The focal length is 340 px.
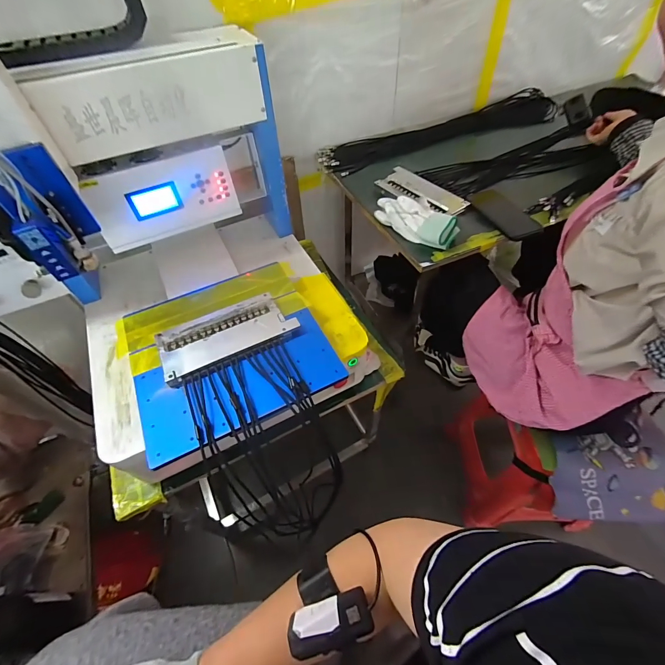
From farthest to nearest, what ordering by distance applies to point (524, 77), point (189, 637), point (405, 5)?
1. point (524, 77)
2. point (405, 5)
3. point (189, 637)

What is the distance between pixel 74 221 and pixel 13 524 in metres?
0.78

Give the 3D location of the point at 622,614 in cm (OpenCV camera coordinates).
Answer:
(16.7, 16.3, 19.4)

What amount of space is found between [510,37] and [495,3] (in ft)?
0.35

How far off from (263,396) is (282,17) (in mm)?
755

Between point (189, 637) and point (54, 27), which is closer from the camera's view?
point (189, 637)

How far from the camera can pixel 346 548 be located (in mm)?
351

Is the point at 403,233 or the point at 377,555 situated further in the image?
the point at 403,233

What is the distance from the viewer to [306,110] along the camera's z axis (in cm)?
83.2

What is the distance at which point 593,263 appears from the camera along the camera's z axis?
19.73 inches

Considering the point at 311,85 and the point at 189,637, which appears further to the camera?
the point at 311,85

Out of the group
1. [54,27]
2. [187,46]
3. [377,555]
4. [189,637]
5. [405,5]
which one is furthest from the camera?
[405,5]

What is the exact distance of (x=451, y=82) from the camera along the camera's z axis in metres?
0.92

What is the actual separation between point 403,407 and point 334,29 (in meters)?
1.45

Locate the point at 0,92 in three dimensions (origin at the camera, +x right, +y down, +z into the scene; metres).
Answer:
(-0.393, -0.284, 0.398)

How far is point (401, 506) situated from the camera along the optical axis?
5.399 ft

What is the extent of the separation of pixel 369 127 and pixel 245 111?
1.524ft

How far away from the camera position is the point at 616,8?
102.5cm

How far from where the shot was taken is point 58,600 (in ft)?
2.12

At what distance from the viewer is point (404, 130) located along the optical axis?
96.9cm

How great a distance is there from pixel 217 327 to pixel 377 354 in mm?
341

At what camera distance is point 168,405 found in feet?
1.63

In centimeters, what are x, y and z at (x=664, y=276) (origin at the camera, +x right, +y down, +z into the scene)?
(37.6, -6.3, 38.1)
